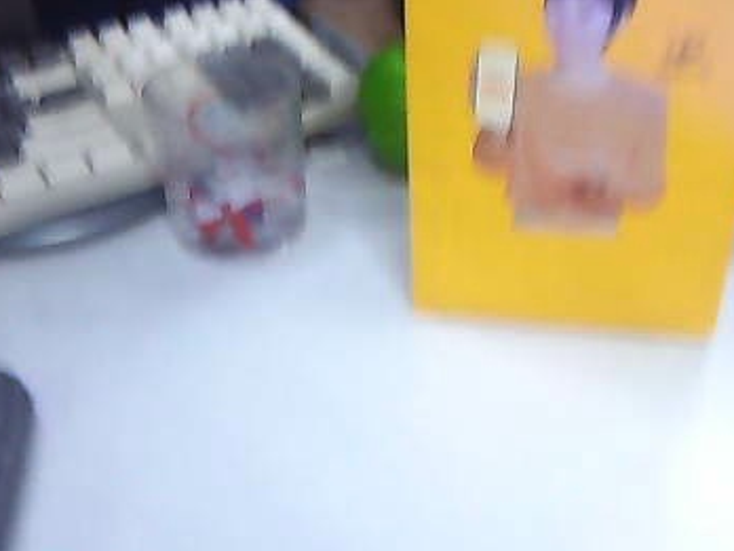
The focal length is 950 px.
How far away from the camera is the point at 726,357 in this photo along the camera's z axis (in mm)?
447

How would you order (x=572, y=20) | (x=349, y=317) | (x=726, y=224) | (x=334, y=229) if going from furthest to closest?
(x=334, y=229), (x=349, y=317), (x=726, y=224), (x=572, y=20)

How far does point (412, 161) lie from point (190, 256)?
0.159 m

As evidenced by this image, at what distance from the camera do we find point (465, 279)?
47.4cm

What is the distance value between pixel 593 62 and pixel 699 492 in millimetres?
184

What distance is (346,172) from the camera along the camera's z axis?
601mm

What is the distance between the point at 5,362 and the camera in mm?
477

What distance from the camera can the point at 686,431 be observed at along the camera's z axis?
41.1 cm

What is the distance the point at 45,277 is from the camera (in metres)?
0.530

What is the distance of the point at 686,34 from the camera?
0.384 meters

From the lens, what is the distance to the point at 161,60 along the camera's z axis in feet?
2.009

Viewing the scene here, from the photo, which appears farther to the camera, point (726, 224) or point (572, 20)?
point (726, 224)

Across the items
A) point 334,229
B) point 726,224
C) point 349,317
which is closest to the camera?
point 726,224

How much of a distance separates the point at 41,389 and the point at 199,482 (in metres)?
0.101

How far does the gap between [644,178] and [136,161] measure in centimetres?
28.4

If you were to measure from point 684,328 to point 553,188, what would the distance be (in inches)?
3.93

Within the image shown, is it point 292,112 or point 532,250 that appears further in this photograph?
point 292,112

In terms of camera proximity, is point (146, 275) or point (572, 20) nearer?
point (572, 20)

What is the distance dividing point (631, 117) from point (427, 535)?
197 mm

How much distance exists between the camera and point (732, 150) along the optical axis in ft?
1.349

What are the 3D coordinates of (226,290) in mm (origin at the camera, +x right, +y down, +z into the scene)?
(-73, 7, 513)

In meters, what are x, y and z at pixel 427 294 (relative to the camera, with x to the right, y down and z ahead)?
(0.030, 0.010, 0.484)

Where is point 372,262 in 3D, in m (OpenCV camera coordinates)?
(0.003, -0.007, 0.524)
